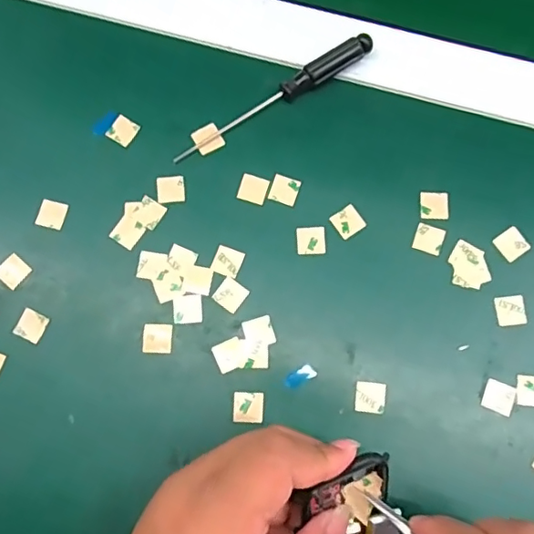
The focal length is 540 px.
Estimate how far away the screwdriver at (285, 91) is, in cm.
31.5
